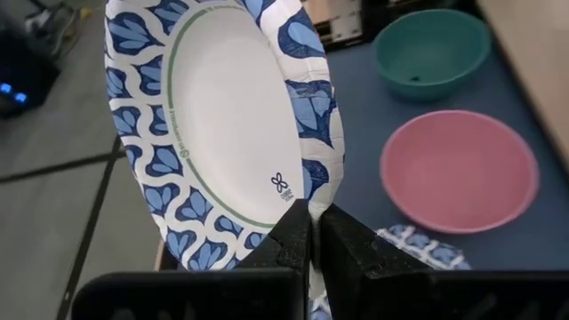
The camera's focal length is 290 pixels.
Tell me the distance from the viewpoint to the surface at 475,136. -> The surface at 475,136 has a depth from the camera of 0.35 m.
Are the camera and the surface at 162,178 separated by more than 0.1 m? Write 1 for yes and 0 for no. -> 1
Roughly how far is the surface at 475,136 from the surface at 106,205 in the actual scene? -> distance from the surface at 475,136 to the surface at 106,205 is roughly 1.91 m
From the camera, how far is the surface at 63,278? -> The estimated depth of the surface at 63,278 from the camera is 1.54 m.
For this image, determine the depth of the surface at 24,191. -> The photo places the surface at 24,191 at a depth of 2.05 m.
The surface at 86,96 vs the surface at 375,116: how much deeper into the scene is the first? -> Taking the surface at 375,116 as the reference, the surface at 86,96 is farther away by 1.98 m.
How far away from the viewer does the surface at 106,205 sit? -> Along the camera's viewing axis, the surface at 106,205 is 1.71 m out.
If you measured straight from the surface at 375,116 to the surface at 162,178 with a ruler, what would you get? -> The segment joining the surface at 375,116 and the surface at 162,178 has a length of 0.38 m.
